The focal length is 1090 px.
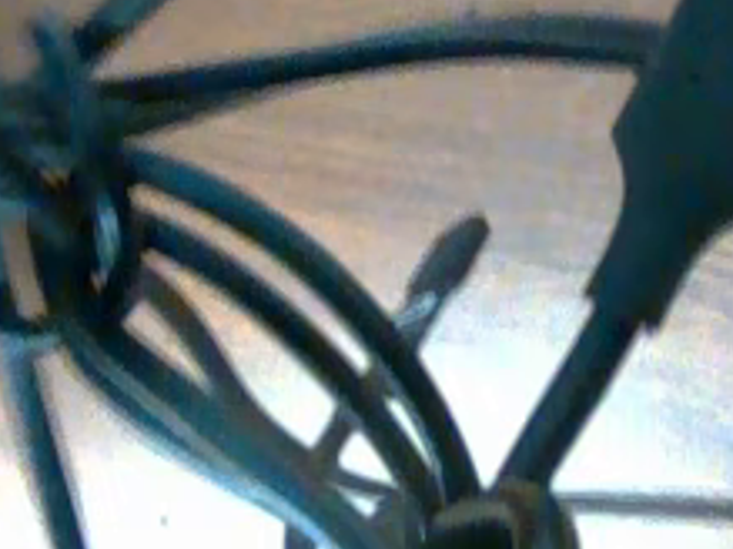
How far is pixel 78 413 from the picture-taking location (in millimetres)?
628

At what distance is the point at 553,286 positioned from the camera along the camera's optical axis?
15.30 inches

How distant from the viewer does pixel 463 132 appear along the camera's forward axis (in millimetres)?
414

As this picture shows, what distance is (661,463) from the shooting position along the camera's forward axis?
0.361 m

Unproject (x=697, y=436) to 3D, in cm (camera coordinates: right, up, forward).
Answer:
(10.8, -5.3, 35.1)

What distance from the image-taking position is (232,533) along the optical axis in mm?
535

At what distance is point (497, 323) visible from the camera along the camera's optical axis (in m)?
0.409

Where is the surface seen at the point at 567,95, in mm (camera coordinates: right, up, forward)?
(72, 64, 379)

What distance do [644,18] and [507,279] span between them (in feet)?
0.359

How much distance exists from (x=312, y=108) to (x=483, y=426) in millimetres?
158

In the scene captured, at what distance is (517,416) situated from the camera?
1.326 feet

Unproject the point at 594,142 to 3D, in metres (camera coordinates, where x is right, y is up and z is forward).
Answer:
(0.080, 0.046, 0.372)

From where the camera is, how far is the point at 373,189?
1.482 ft

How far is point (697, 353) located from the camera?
1.143 ft
